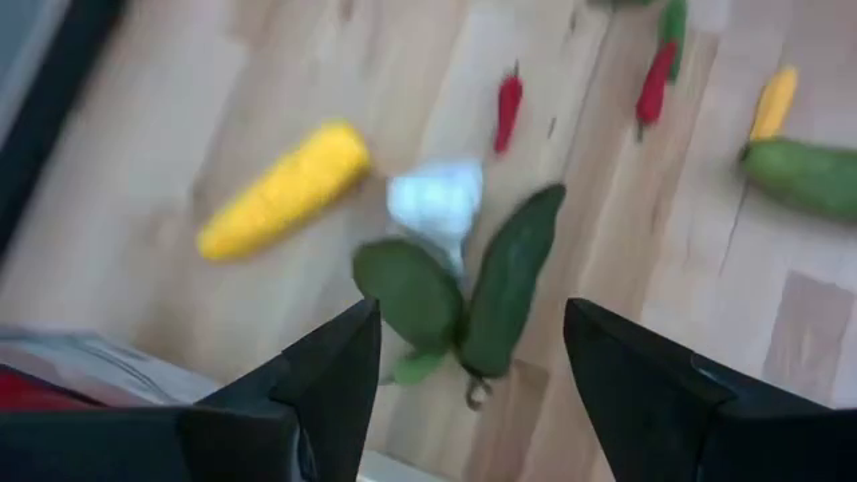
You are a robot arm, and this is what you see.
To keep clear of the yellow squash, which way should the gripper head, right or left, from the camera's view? right
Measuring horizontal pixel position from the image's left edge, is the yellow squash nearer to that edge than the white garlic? yes
